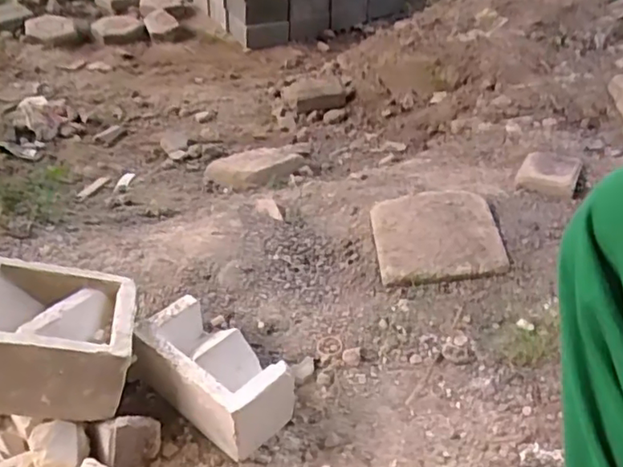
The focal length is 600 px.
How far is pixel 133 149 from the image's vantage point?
1733 millimetres

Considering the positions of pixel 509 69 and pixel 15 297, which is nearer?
pixel 15 297

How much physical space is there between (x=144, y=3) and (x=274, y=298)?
1.897 meters

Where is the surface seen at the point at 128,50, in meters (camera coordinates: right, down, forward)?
(-0.674, -0.675, 2.213)

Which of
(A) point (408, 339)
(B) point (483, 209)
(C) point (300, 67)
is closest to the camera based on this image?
(A) point (408, 339)

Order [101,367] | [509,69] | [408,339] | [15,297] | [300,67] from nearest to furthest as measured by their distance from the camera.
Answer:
[101,367], [15,297], [408,339], [509,69], [300,67]

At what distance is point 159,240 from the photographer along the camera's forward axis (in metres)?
1.071

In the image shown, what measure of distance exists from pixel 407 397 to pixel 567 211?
47.6cm

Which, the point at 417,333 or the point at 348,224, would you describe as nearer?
the point at 417,333

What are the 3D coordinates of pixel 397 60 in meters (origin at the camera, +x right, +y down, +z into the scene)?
(0.249, -0.499, 1.713)

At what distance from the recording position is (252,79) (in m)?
2.099

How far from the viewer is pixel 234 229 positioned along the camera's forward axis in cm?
109.0

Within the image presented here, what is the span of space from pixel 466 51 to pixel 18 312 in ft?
4.334

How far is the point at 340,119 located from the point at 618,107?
771 mm

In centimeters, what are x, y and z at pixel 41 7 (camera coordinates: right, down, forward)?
(-104.0, -87.0, 231.2)

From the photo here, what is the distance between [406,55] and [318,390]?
118.5 cm

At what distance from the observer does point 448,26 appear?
1.779 metres

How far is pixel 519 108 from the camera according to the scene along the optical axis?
147.7 cm

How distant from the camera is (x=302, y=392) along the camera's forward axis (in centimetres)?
80.6

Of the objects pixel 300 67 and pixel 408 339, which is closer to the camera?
pixel 408 339

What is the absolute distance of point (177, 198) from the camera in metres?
1.446

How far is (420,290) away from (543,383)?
0.218 metres

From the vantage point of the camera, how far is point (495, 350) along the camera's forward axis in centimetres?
83.3
